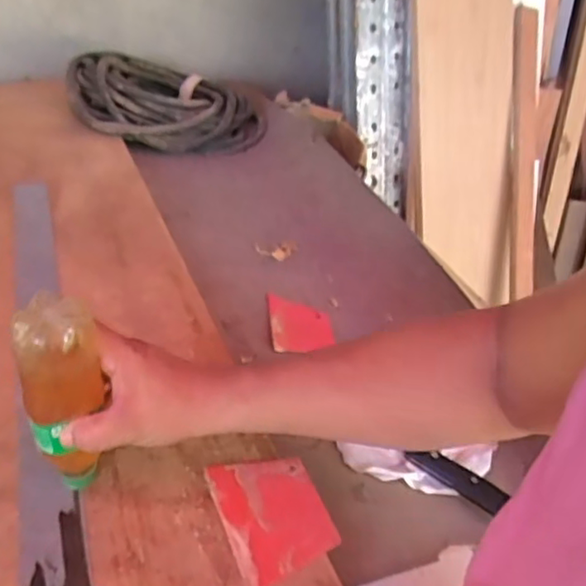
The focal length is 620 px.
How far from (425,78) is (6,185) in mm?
821

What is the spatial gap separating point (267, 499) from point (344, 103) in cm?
90.8

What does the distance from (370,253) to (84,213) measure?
1.341 ft

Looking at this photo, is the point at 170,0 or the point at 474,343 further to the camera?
the point at 170,0

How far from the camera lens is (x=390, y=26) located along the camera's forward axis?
46.90 inches

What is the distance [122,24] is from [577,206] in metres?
1.27

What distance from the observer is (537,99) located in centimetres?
147.0

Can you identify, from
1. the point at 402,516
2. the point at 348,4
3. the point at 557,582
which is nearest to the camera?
the point at 557,582

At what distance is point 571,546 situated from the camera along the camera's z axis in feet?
0.79

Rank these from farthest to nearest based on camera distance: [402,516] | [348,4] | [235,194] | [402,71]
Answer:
[402,71] > [348,4] > [235,194] > [402,516]

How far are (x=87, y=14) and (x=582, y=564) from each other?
1364 millimetres

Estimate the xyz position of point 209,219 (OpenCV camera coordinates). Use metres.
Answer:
(-0.125, -0.110, 0.912)

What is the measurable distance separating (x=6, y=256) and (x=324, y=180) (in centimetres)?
51.2

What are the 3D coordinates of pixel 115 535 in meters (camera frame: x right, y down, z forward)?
(-0.140, 0.188, 0.493)

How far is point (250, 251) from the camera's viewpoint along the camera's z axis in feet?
2.92

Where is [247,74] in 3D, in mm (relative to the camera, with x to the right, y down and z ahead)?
(-117, -556, 1535)

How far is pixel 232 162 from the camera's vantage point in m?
1.11

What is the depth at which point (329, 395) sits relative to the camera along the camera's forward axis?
0.48m

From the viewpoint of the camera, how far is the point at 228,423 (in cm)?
47.6

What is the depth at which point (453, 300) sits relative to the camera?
0.83 meters

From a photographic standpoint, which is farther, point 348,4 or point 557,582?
point 348,4

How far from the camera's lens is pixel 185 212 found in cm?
89.9

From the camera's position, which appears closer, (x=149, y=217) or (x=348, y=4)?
(x=149, y=217)
